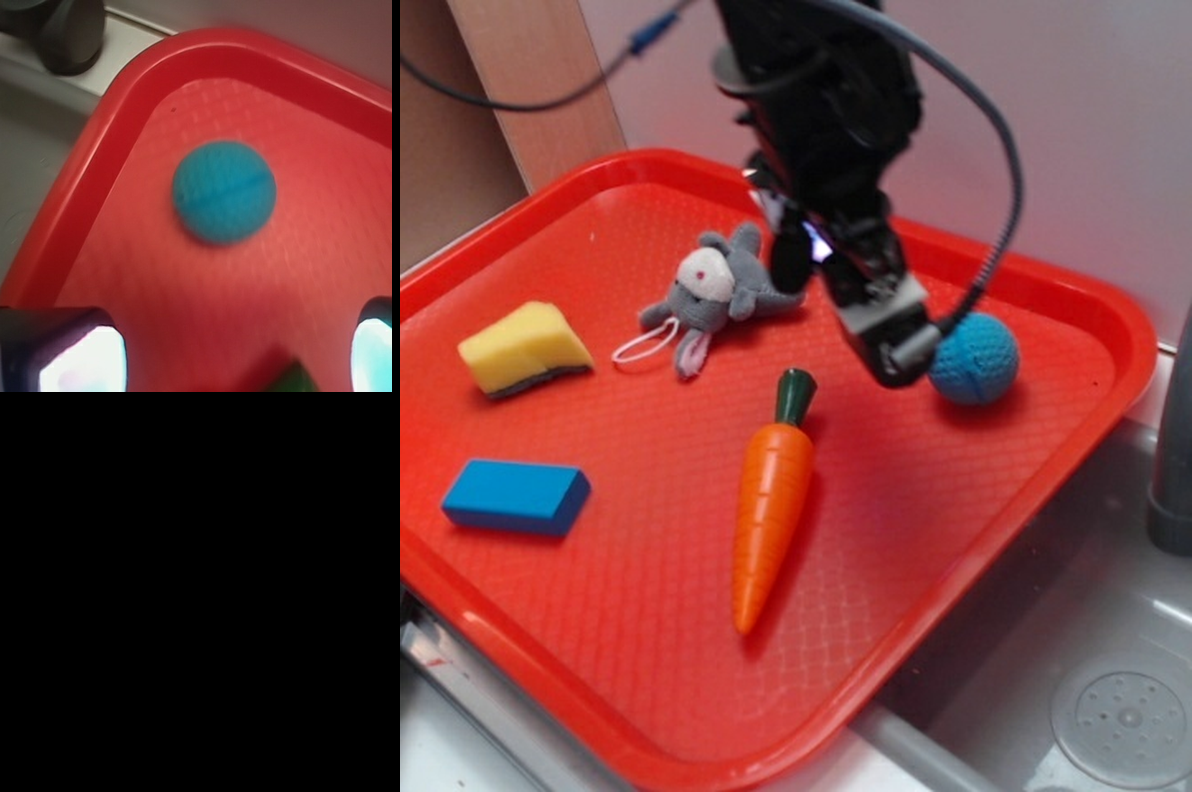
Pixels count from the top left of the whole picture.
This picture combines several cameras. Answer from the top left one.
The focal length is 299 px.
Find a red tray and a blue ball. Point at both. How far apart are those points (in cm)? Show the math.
Red tray: at (89, 171), depth ~ 12.5 cm
Blue ball: at (223, 191), depth ~ 10.3 cm
Difference in the image plane ~ 5.8 cm
Depth difference = 12.5 - 10.3 = 2.2 cm
Distance = sqrt(difference in the image plane**2 + depth difference**2) = sqrt(5.8**2 + 2.2**2) = 6.2 cm
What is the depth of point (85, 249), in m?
0.132
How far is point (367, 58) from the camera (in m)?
0.130
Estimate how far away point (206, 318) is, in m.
0.129
